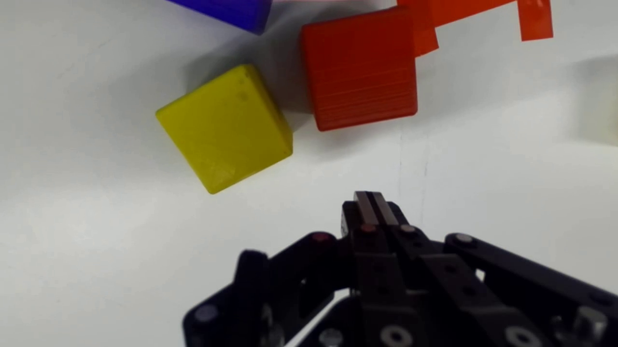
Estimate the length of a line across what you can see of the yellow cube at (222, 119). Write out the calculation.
Actual span: about 4.8 cm
Edges: (203, 85), (252, 174)
Span in pixels = sqrt((252 - 203)^2 + (174 - 85)^2) = 102 px
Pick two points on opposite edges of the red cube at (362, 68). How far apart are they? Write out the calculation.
Actual span: about 4.9 cm
Edges: (307, 78), (414, 59)
Span in pixels = sqrt((414 - 307)^2 + (78 - 59)^2) = 109 px
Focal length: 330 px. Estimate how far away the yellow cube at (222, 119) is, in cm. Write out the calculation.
Depth = focal length * actual span / span in pixels = 330 * 4.8 / 102 = 15.5 cm
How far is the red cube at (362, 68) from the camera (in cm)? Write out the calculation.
Depth = focal length * actual span / span in pixels = 330 * 4.9 / 109 = 14.8 cm
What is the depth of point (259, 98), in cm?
15.6
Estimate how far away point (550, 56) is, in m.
0.201
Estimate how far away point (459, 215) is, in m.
0.235
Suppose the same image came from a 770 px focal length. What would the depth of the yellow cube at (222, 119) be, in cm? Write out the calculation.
Depth = focal length * actual span / span in pixels = 770 * 4.8 / 102 = 36.2 cm
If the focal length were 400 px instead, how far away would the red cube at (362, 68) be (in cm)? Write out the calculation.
Depth = focal length * actual span / span in pixels = 400 * 4.9 / 109 = 18.0 cm
